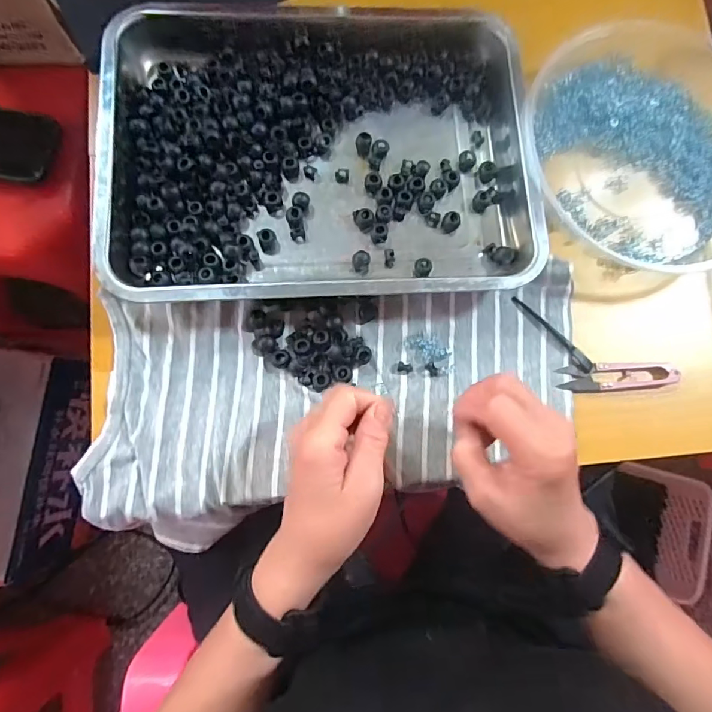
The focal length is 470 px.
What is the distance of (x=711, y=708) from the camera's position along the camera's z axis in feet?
0.93

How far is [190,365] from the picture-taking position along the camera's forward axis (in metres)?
0.38

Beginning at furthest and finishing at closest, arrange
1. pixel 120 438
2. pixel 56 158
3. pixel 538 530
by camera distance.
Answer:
pixel 56 158 > pixel 120 438 > pixel 538 530

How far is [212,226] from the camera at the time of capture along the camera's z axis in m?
0.38

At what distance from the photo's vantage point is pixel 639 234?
41.4 cm

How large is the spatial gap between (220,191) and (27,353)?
528 mm

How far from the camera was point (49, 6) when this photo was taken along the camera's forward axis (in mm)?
440

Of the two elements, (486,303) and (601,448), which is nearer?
(486,303)

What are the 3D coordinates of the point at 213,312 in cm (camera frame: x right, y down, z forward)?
(-11.8, -3.6, 38.8)

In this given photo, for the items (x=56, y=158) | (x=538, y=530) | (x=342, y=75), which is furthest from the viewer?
(x=56, y=158)

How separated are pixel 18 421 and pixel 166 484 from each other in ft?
1.62

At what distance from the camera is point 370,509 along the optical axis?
0.978ft

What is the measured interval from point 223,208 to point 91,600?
2.644ft

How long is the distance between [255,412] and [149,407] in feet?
0.28

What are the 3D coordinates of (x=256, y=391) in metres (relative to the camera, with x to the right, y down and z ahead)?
(-0.080, 0.029, 0.378)

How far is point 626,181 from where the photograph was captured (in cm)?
42.1

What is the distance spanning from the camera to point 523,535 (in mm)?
296

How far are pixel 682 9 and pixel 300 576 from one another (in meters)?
0.62

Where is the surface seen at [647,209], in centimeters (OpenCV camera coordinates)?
(26.3, -13.2, 41.7)

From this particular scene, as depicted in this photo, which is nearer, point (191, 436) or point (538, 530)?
point (538, 530)

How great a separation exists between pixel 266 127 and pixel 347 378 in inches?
8.73

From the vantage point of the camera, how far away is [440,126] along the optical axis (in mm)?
425

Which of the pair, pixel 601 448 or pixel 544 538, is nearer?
pixel 544 538
